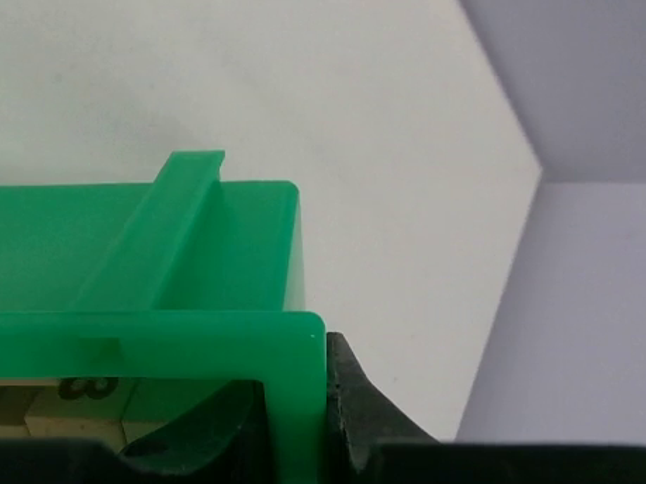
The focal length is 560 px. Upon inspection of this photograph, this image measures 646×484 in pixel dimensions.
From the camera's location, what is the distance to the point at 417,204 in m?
0.456

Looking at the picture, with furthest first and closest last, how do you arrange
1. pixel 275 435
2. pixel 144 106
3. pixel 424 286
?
pixel 424 286 → pixel 144 106 → pixel 275 435

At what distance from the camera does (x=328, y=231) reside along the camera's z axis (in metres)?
0.378

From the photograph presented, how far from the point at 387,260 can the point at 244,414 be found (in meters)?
0.351

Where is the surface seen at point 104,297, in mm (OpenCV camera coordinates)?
(-39, 10, 97)

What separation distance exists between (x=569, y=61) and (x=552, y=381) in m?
0.316

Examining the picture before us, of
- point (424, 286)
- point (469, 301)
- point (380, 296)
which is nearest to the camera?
point (380, 296)

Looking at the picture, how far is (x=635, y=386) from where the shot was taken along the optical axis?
0.523 meters

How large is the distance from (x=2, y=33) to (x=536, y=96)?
0.472 m

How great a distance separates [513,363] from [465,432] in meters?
0.093

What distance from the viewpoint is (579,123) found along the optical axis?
55.9 centimetres

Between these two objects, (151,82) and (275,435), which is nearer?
(275,435)

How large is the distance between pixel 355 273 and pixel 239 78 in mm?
162

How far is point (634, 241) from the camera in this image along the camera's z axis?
0.586 meters

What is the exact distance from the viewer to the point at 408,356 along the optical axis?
1.541ft

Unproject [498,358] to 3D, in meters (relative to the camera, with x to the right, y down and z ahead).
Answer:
(0.198, 0.131, 0.612)

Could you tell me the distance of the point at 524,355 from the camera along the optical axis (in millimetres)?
599

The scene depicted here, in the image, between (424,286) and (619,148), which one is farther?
(619,148)

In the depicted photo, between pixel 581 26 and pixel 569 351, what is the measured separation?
0.317 meters

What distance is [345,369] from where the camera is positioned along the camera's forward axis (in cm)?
11.3

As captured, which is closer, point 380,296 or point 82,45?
point 82,45

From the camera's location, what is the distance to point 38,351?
9.0 cm

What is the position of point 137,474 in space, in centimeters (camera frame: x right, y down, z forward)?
(-1.3, 1.6, 3.7)
